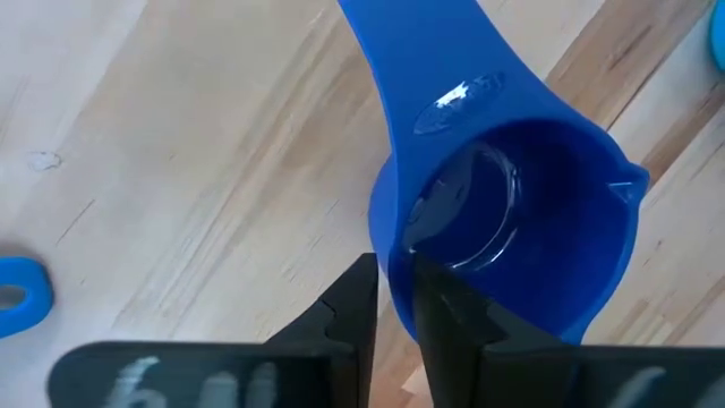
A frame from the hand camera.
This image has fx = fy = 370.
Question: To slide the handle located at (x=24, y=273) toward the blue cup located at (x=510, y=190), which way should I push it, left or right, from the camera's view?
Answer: right

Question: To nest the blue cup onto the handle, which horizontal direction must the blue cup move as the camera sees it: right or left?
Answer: left

